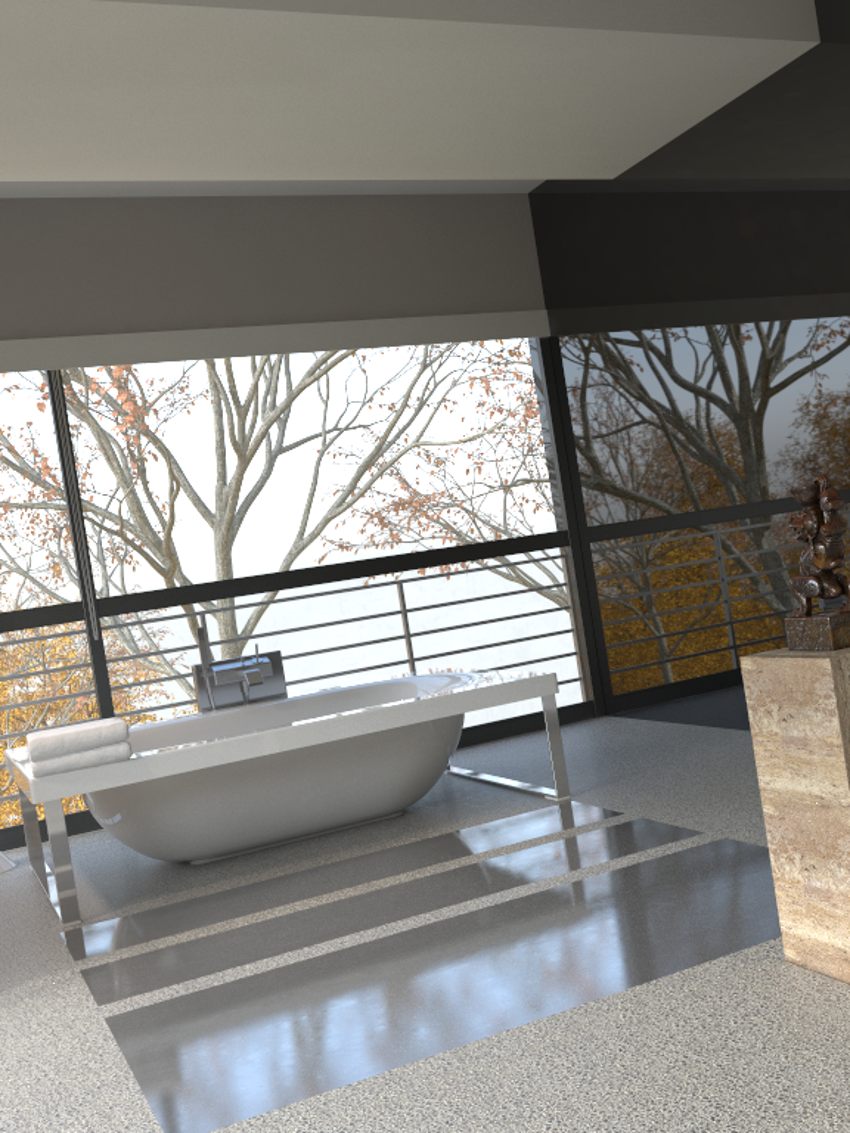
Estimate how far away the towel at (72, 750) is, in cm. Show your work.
Opposite edges: (28, 756), (128, 736)
True size ~ 35.2 cm
Size in the image = sqrt((128 - 28)**2 + (756 - 736)**2) = 102 px
Focal length ~ 1310 px
Depth = focal length * true size / size in the image = 1310 * 35.2 / 102 = 452.1 cm
